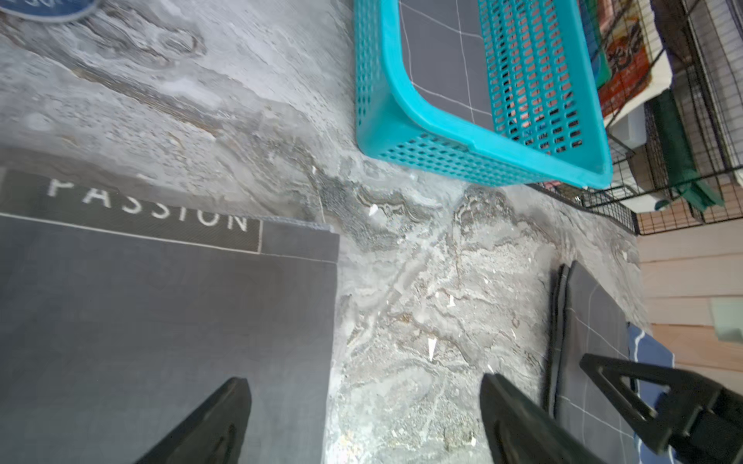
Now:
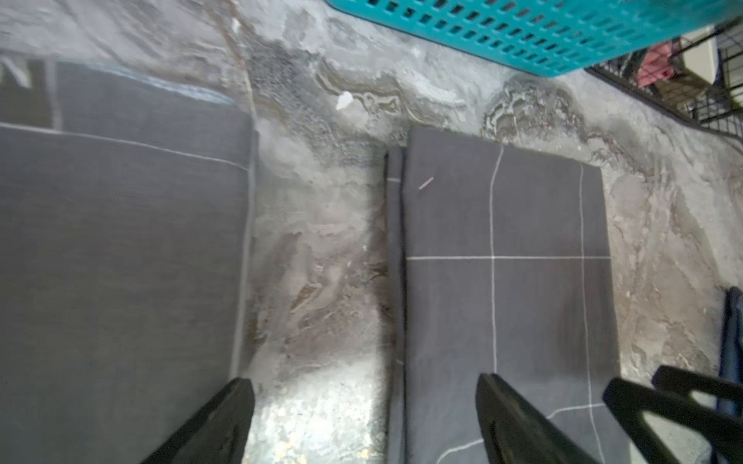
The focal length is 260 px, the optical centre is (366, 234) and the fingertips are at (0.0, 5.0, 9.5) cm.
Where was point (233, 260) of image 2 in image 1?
[331, 316]
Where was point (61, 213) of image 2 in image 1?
[259, 294]
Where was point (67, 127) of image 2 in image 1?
[263, 250]
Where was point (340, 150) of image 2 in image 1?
[371, 240]
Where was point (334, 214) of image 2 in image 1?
[370, 281]
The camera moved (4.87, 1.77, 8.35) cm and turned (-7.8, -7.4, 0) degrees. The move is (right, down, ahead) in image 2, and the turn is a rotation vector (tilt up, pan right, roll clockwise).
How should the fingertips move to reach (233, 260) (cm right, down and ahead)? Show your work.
Match in image 1: (331, 316)
Lens distortion: small
With the camera's turn undone = (331, 316) rotated by (7.8, 7.4, 0) degrees = (365, 278)
Parallax in x = 365 − 233 = 132 px
Pixels from centre = 365 − 366 = -1 px
Depth = (focal length × move right − pixels from centre × move ahead) ÷ parallax = (260 × 4.87 − (-1) × 8.35) ÷ 132 = (1266.2 − (-8.35)) ÷ 132 = 1274.55 ÷ 132 = 9.7 cm
Right of the camera = (x − centre x) × depth ÷ focal length = (233 − 366) × 9.7 ÷ 260 = -5.0 cm
Down from the camera = (y − centre y) × depth ÷ focal length = (260 − 234) × 9.7 ÷ 260 = 1.0 cm
From the fingertips = (right, down, depth) − fingertips = (-5.0, 1.0, 9.7) − (0.0, 5.0, 9.5) = (-5.0, -4.0, 0.2) cm
Between the fingers? no
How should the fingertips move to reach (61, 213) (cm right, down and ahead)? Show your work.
Match in image 1: (259, 294)
Lens distortion: small
With the camera's turn undone = (259, 294) rotated by (7.8, 7.4, 0) degrees = (298, 256)
Parallax in x = 298 − 61 = 237 px
Pixels from centre = 298 − 366 = -68 px
Depth = (focal length × move right − pixels from centre × move ahead) ÷ parallax = (260 × 4.87 − (-68) × 8.35) ÷ 237 = (1266.2 − (-567.8)) ÷ 237 = 1834 ÷ 237 = 7.7 cm
Right of the camera = (x − centre x) × depth ÷ focal length = (61 − 366) × 7.7 ÷ 260 = -9.0 cm
Down from the camera = (y − centre y) × depth ÷ focal length = (213 − 234) × 7.7 ÷ 260 = -0.6 cm
From the fingertips = (right, down, depth) − fingertips = (-9.0, -0.6, 7.7) − (0.0, 5.0, 9.5) = (-9.0, -5.6, -1.8) cm
Between the fingers? no
